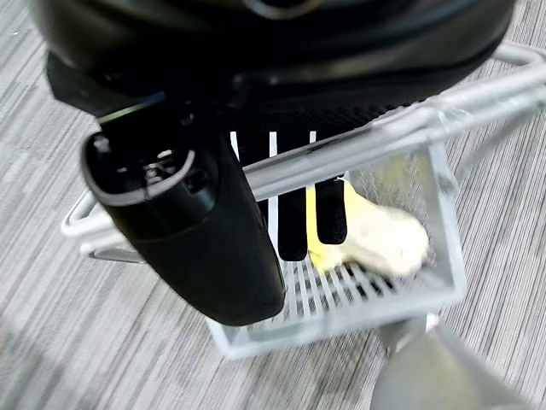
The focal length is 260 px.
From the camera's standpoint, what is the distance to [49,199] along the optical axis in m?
0.811

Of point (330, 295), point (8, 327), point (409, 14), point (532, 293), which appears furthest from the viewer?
point (8, 327)

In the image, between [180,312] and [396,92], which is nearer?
[396,92]

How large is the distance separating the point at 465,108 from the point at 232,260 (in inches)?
5.78

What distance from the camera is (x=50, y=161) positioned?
0.853m

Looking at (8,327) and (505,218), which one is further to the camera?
(8,327)

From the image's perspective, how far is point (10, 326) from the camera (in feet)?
2.323

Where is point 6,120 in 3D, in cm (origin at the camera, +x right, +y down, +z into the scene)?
(-99.8, -34.4, 94.7)

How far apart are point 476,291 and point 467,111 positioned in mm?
577

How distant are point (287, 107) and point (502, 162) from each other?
78.4 cm

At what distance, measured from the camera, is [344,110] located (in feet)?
0.198

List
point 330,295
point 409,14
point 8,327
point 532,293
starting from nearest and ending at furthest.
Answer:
point 409,14, point 330,295, point 532,293, point 8,327

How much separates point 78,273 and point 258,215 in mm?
864

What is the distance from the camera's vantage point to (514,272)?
1.812ft

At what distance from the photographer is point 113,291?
0.688 meters

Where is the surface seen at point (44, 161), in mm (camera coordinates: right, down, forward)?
(-764, -169, 858)

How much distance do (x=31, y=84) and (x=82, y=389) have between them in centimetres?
108.7

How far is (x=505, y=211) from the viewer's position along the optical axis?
1.927 feet

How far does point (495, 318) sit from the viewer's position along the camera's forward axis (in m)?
0.536

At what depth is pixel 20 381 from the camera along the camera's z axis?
2.160 feet

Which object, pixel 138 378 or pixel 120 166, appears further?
pixel 138 378

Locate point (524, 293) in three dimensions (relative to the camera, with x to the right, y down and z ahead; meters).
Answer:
(0.522, 0.169, 0.539)

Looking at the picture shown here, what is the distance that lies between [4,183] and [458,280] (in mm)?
1261
